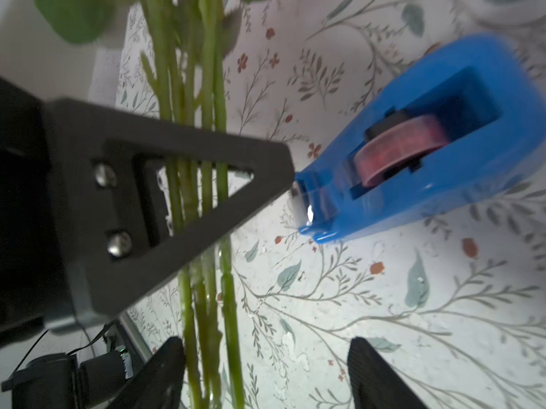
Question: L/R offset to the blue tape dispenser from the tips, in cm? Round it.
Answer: 7 cm to the right

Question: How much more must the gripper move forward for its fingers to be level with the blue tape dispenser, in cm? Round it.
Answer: 4 cm

